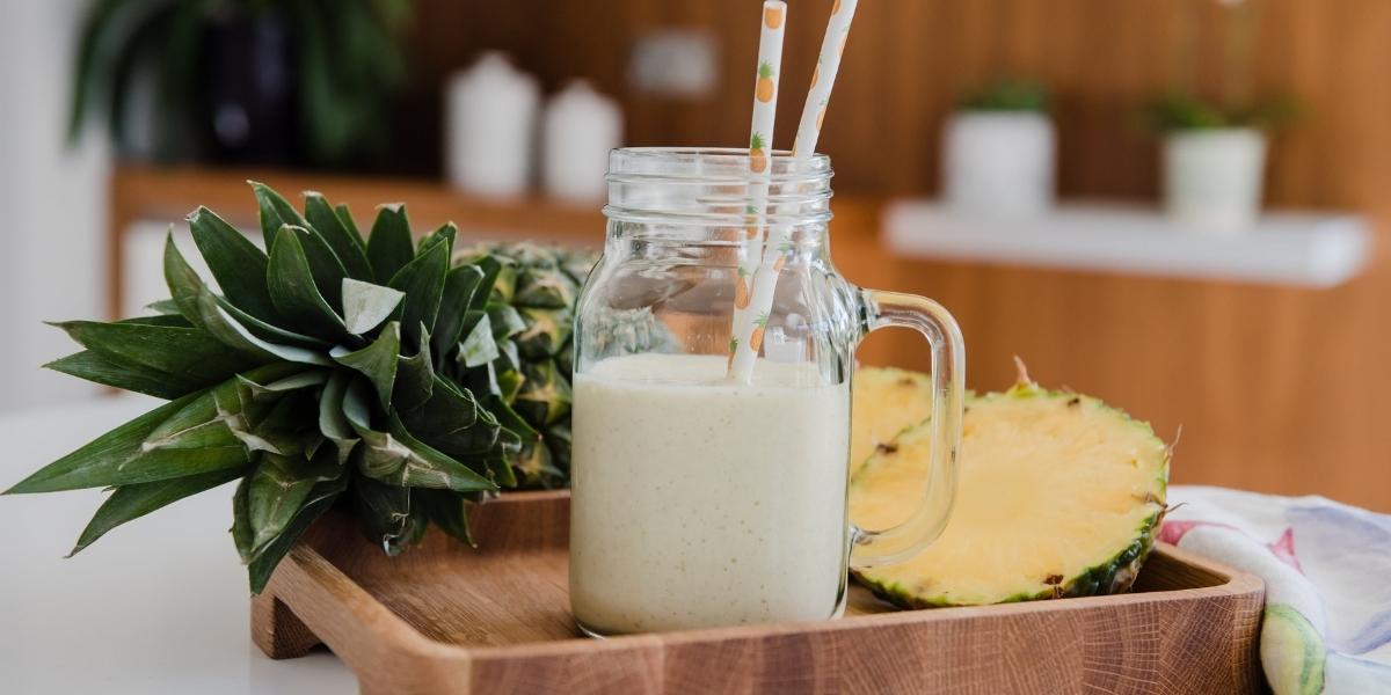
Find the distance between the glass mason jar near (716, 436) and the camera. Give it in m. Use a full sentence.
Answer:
The glass mason jar near (716, 436) has a depth from the camera of 0.66 m.
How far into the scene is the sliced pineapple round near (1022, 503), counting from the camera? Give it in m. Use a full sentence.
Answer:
The camera is separated from the sliced pineapple round near (1022, 503) by 0.72 m.
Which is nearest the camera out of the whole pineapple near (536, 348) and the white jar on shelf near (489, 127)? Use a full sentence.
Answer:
Measured from the camera, the closer of the whole pineapple near (536, 348) and the white jar on shelf near (489, 127) is the whole pineapple.
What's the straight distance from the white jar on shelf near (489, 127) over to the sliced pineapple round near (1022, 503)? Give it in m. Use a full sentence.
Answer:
In the real scene, the white jar on shelf near (489, 127) and the sliced pineapple round near (1022, 503) are separated by 1.50 m, point to point.
